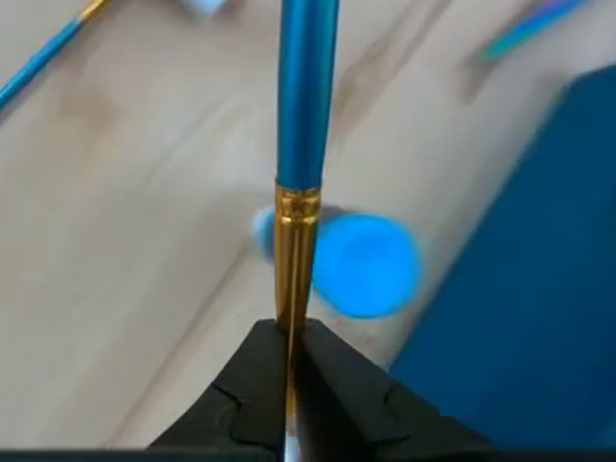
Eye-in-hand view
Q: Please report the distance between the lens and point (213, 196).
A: 242 millimeters.
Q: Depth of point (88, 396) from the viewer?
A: 233 millimeters.
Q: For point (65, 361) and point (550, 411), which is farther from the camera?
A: Point (550, 411).
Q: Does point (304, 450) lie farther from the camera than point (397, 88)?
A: No.
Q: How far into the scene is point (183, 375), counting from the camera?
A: 249 millimeters.
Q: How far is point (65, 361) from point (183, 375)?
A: 57 millimeters.
